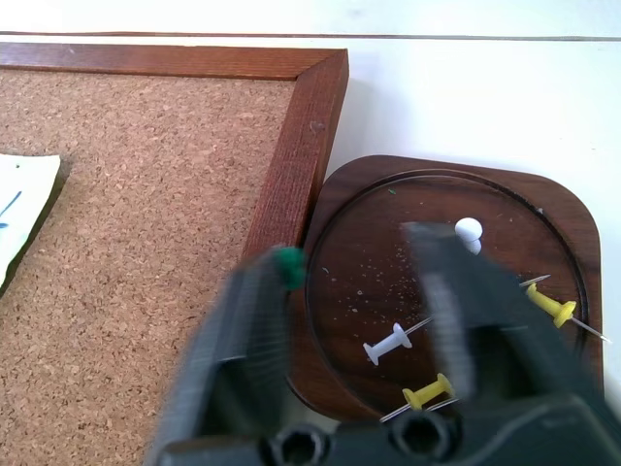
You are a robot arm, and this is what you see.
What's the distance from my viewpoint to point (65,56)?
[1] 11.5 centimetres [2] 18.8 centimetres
[2] 18.8 centimetres
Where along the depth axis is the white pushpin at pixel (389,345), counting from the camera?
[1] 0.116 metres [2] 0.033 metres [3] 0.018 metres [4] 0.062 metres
[1] 0.116 metres
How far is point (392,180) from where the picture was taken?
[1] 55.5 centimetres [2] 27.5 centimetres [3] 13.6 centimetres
[3] 13.6 centimetres
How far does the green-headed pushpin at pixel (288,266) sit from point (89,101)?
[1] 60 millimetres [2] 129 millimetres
[2] 129 millimetres
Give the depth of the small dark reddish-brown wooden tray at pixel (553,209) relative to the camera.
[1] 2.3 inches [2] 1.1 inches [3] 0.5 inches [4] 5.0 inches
[4] 5.0 inches
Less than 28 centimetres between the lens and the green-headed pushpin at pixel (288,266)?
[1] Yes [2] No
[1] Yes
